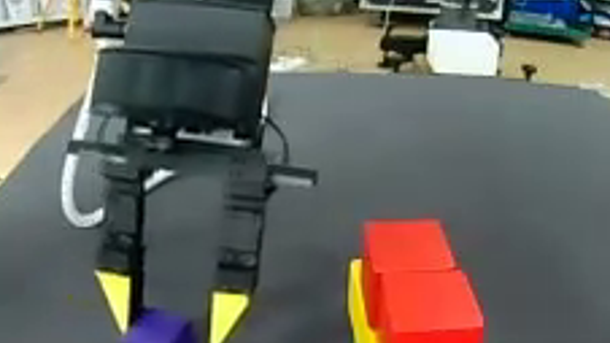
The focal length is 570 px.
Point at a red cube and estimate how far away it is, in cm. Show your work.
Location: (433, 325)
Edges: (379, 330), (481, 330)
Size in the image = 481 - 379 = 102 px
True size: about 3.3 cm
Distance from the camera = focal length * true size / size in the image = 570 * 3.3 / 102 = 18.4 cm
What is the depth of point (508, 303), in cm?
36.6
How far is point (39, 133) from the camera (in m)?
2.209
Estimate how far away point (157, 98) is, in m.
0.205
